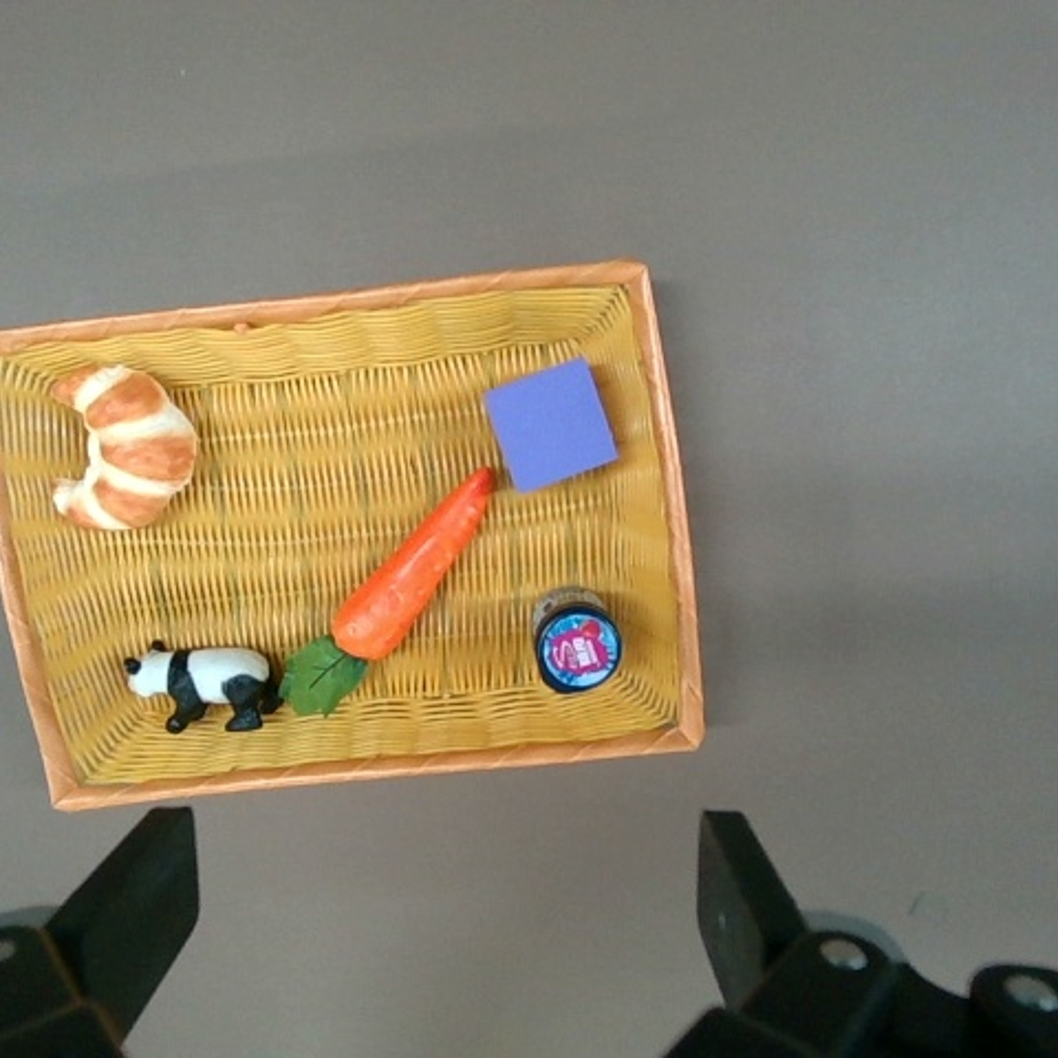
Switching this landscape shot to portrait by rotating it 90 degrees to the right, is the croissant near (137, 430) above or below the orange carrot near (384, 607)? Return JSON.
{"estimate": "above"}

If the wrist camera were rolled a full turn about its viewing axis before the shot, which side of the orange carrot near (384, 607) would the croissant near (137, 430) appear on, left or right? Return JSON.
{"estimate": "left"}

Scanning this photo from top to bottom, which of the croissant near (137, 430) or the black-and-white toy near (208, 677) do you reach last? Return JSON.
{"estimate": "the black-and-white toy"}

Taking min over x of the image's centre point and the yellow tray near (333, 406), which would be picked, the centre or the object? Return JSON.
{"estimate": "the object"}

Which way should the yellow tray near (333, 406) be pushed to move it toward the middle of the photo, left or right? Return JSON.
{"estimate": "right"}

